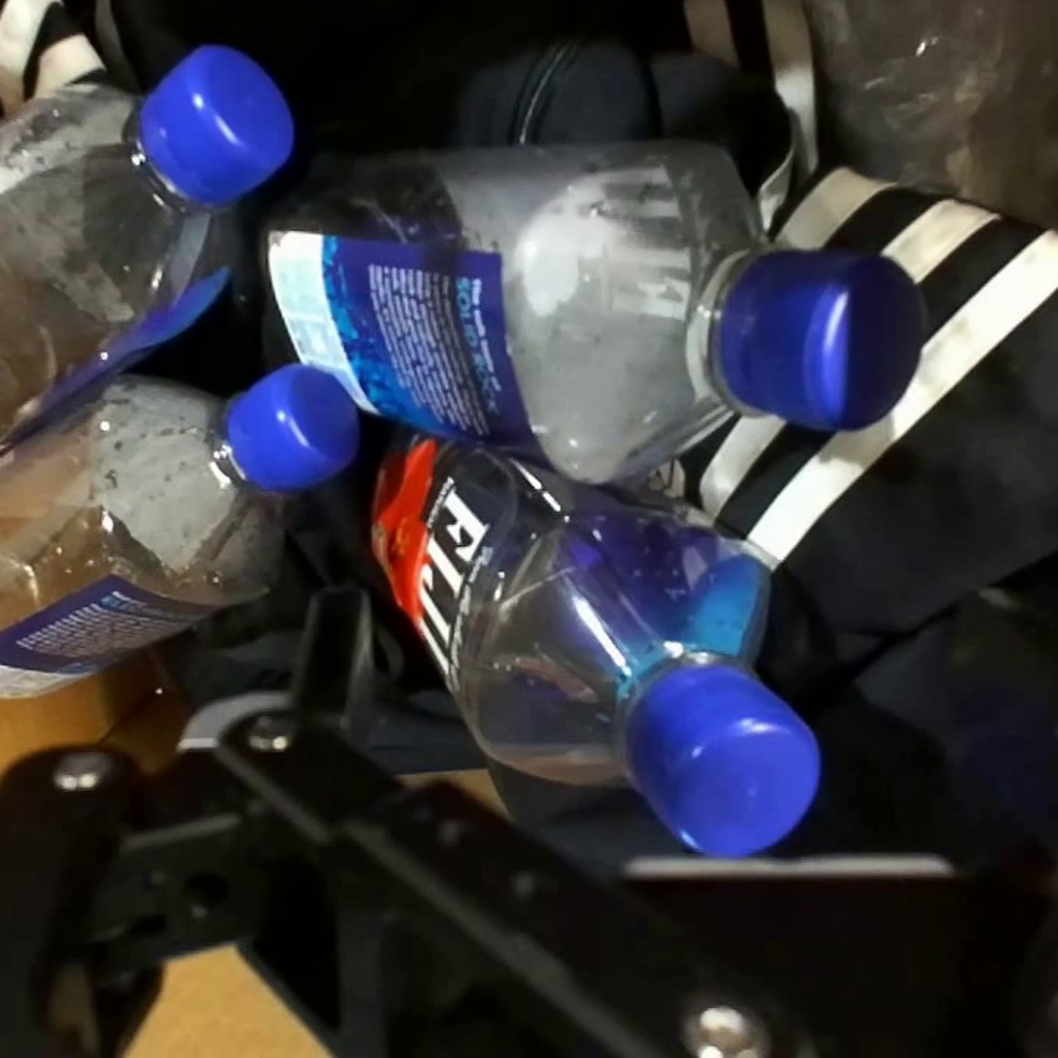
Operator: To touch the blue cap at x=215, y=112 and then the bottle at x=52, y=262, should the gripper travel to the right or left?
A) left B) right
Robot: A
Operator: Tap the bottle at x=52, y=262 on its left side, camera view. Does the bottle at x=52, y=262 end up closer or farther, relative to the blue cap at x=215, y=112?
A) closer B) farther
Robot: A
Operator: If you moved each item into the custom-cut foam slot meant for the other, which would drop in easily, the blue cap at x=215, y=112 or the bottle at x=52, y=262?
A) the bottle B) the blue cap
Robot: B
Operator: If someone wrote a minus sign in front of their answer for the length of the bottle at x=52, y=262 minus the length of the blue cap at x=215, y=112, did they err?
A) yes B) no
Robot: A
